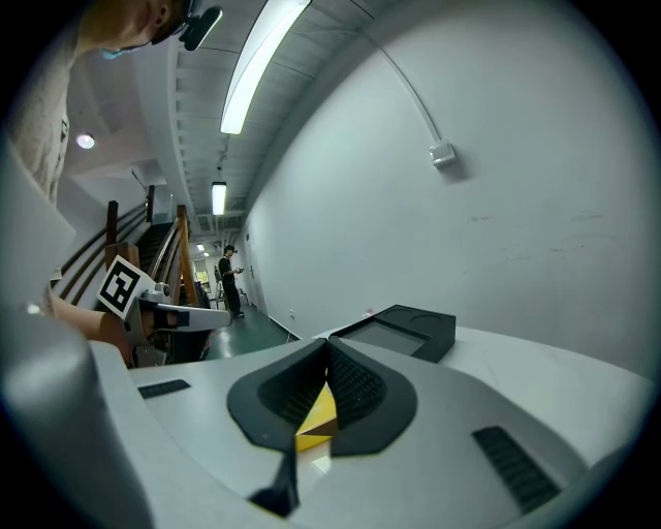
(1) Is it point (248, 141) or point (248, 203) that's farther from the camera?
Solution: Probably point (248, 203).
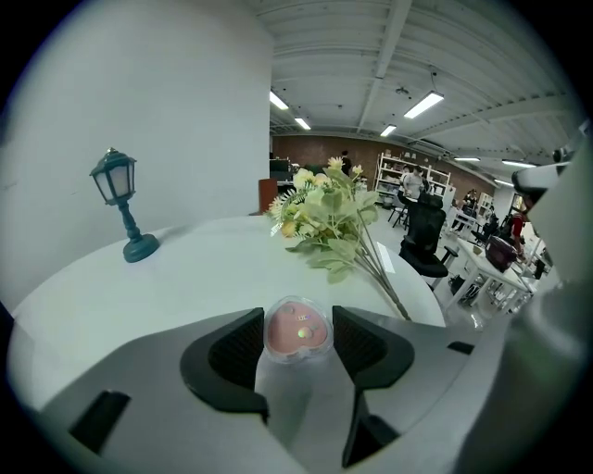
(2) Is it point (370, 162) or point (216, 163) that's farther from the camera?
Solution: Probably point (370, 162).
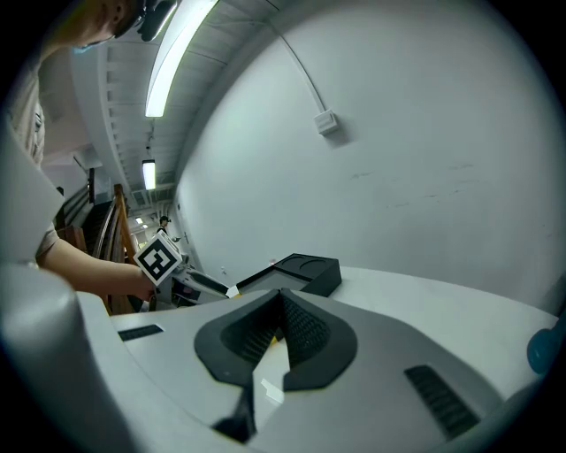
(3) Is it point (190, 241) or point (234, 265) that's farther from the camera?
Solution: Probably point (190, 241).
